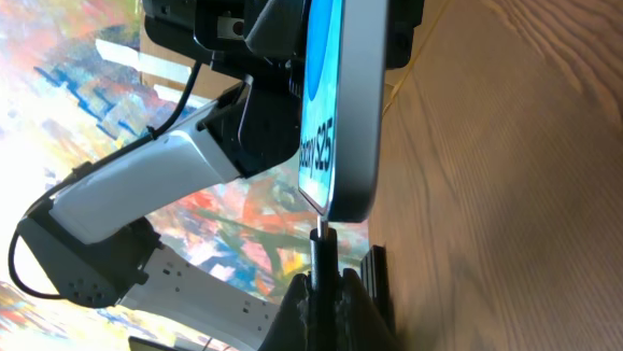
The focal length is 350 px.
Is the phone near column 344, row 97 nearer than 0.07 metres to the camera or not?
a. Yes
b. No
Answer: a
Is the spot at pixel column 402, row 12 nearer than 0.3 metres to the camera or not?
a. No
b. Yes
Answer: b
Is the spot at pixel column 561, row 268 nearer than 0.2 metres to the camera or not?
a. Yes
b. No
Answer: b
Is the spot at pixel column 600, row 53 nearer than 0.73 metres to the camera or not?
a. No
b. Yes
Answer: b
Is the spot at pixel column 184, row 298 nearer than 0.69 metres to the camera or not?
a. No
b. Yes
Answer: b
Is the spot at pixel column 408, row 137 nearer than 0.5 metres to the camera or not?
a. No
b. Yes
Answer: a
